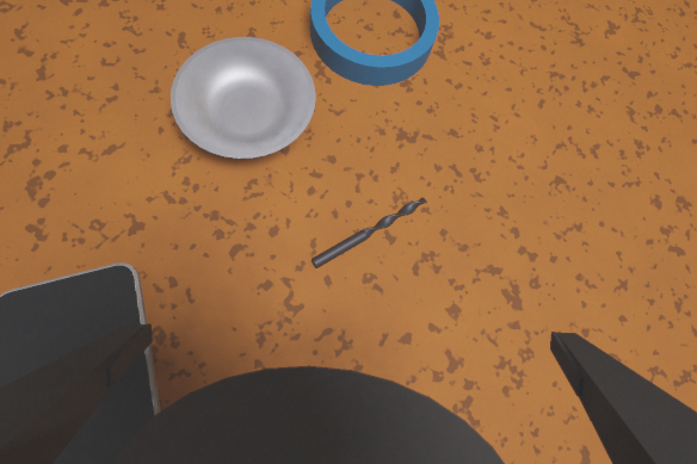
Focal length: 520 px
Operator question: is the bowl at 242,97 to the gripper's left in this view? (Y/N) Y.
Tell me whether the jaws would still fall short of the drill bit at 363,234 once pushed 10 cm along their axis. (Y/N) Y.
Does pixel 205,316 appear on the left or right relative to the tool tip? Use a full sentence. The lateral correction needed for pixel 205,316 is to the left.
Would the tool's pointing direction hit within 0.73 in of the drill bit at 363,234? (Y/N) N.
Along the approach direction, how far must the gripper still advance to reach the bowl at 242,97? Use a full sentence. Only counting the approach direction, the bowl at 242,97 is forward of the fingertip plane by 24.2 cm.
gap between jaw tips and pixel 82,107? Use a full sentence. The distance separating pixel 82,107 from the fingertips is 30.0 cm.
